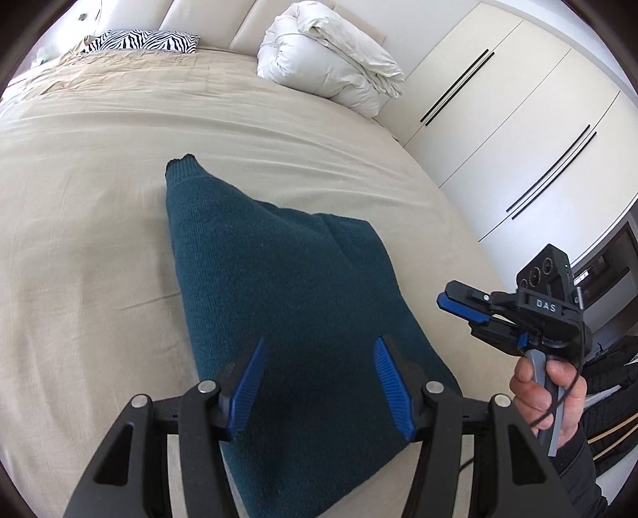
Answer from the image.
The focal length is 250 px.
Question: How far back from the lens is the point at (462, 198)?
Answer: approximately 144.8 centimetres

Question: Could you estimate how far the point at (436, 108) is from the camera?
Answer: approximately 144.5 centimetres

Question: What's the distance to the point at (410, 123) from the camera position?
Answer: approximately 165.1 centimetres

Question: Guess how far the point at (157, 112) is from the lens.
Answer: approximately 29.4 centimetres

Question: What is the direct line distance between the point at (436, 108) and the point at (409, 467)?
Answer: approximately 215.3 centimetres

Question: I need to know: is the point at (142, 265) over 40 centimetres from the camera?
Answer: no

